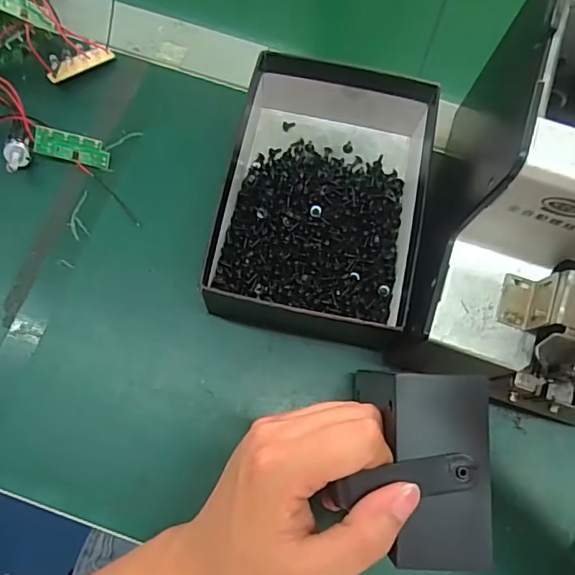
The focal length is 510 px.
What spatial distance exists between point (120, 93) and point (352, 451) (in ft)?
0.961

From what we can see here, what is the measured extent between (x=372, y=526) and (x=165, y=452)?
0.142 metres

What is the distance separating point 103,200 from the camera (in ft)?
1.102

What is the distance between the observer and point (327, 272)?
0.315 meters

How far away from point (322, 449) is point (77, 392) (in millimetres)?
170

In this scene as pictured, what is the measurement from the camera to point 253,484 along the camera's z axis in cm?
20.8

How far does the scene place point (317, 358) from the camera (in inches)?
12.48

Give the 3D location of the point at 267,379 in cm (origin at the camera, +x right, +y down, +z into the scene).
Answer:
(-1.2, 5.6, 30.9)

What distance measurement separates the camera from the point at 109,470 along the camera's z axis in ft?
0.945

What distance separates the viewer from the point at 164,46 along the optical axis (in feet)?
1.241

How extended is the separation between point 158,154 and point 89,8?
0.130 m

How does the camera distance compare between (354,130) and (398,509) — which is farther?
(354,130)

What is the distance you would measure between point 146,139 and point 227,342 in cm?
15.1

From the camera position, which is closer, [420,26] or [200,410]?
[200,410]

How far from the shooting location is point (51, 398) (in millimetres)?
297

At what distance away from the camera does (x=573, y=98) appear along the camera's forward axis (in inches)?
10.72

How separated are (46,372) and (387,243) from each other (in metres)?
0.224

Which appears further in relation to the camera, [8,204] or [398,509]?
[8,204]

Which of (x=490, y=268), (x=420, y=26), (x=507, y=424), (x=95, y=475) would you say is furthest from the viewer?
(x=420, y=26)

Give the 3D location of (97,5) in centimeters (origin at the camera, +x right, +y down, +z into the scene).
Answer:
(-14.1, -20.9, 38.0)

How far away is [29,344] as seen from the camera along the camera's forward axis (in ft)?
1.003

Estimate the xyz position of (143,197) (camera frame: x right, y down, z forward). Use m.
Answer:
(-0.095, -0.059, 0.337)

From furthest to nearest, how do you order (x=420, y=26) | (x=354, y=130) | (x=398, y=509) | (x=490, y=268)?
(x=420, y=26)
(x=354, y=130)
(x=490, y=268)
(x=398, y=509)
